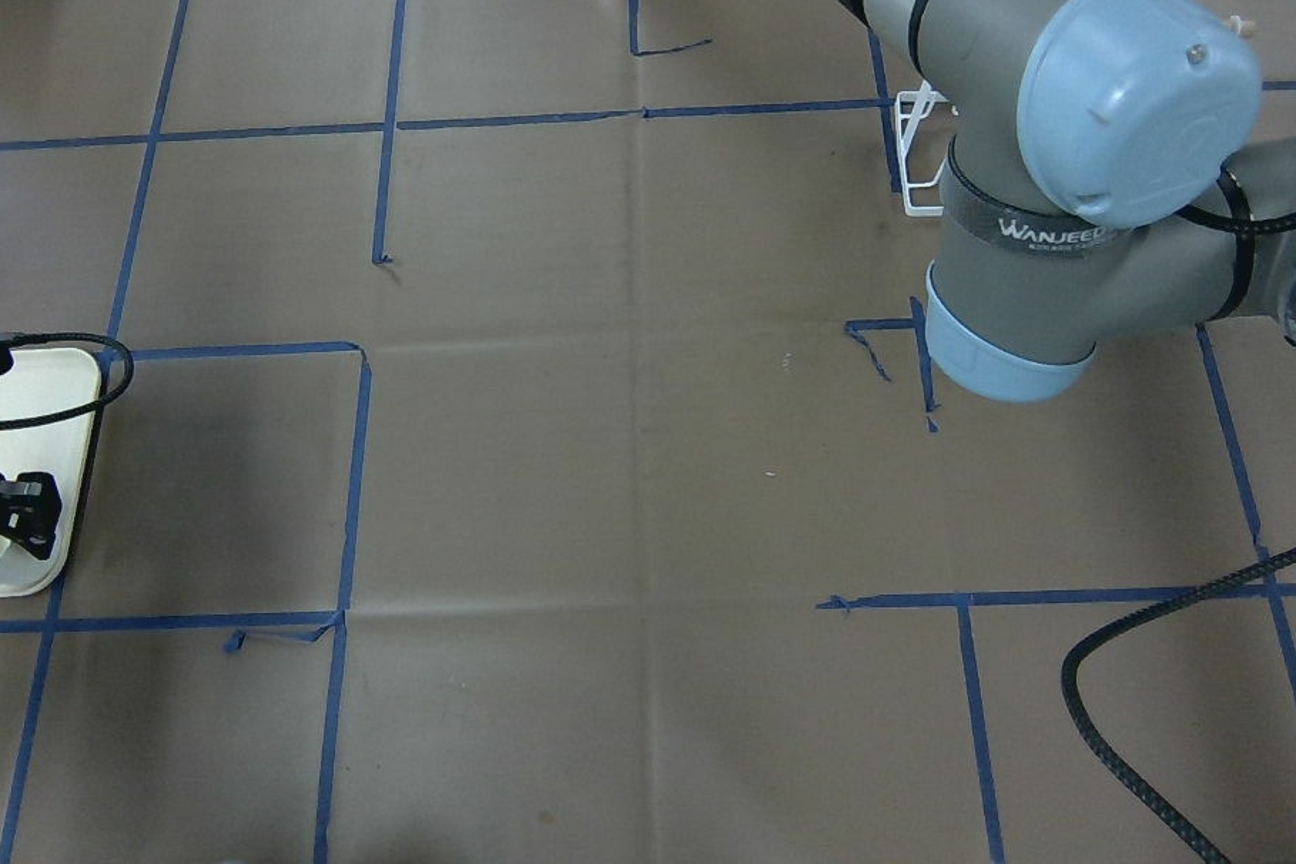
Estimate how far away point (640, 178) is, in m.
0.951
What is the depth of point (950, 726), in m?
0.739
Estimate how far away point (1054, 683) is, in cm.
75.0
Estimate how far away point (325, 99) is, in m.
1.012
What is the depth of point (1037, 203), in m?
0.374
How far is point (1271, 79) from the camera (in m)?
0.955
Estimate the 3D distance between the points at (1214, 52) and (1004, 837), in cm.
59.9
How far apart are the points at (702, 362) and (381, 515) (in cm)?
30.1
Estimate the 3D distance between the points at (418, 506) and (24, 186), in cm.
54.0
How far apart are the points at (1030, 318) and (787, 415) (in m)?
0.435
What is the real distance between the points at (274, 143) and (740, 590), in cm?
62.6
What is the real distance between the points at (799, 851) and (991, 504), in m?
0.306
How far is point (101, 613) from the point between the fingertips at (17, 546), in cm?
8.7
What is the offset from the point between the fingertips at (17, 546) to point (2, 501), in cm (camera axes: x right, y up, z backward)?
3.4, 4.6, 7.5
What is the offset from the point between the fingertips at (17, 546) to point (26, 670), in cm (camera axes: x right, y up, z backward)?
-1.2, -10.5, -3.1
